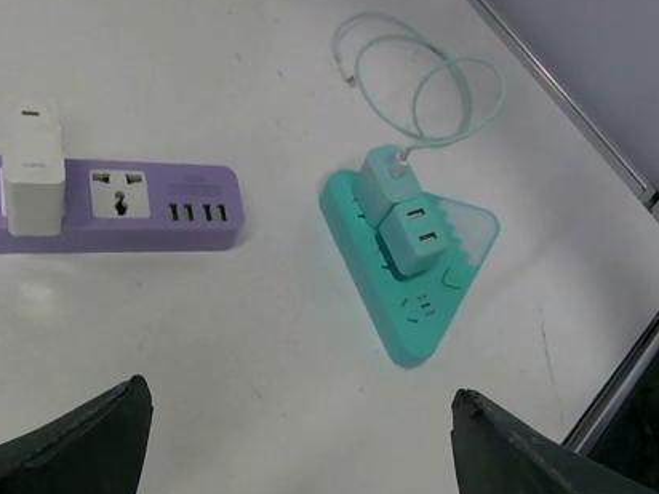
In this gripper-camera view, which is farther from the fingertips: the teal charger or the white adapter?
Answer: The teal charger.
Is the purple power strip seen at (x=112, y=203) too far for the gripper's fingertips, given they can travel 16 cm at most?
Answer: Yes.
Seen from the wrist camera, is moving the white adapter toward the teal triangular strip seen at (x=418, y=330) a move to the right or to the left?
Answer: Right.
